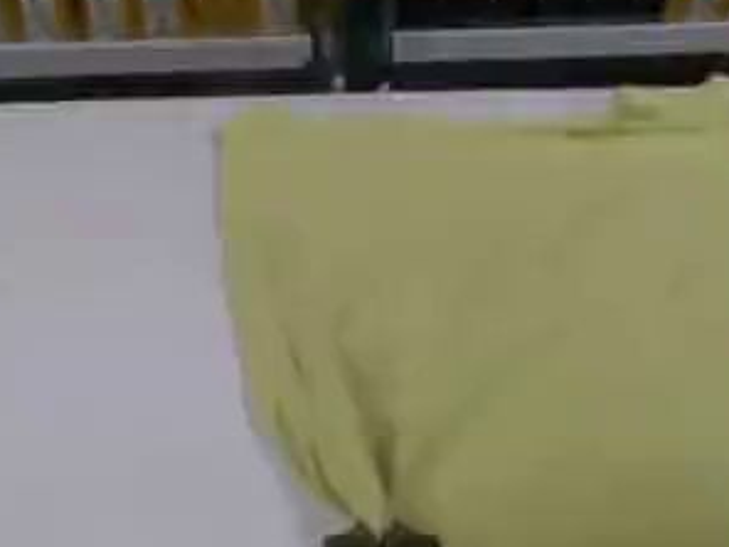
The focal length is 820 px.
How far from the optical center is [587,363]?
0.32 meters

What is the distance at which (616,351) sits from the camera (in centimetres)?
32.3

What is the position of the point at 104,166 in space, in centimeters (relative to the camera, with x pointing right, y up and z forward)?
(-15.3, 6.2, 47.8)

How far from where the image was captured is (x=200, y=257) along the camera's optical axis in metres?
0.38

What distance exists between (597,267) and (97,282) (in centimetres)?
23.0

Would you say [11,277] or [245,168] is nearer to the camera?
[11,277]

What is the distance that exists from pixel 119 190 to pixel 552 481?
0.29 meters

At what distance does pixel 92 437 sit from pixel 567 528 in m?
0.15

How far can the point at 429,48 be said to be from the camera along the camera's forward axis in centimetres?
112.6

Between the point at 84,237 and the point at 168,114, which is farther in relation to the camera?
the point at 168,114

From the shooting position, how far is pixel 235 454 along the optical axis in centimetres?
26.1

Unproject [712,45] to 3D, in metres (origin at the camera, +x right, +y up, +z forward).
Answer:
(0.509, 0.330, 1.241)

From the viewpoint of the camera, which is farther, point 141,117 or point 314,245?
point 141,117

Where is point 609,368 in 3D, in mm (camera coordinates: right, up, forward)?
(93, -37, 312)

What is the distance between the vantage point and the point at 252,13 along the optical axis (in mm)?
1087

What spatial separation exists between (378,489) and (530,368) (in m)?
0.09

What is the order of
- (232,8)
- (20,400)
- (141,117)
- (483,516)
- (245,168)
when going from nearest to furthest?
(483,516) < (20,400) < (245,168) < (141,117) < (232,8)

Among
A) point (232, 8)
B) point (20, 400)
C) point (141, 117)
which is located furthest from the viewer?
point (232, 8)

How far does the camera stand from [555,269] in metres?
0.38

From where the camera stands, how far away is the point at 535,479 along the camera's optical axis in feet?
0.84

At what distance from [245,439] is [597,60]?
128.7 centimetres

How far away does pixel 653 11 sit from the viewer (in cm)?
124.3
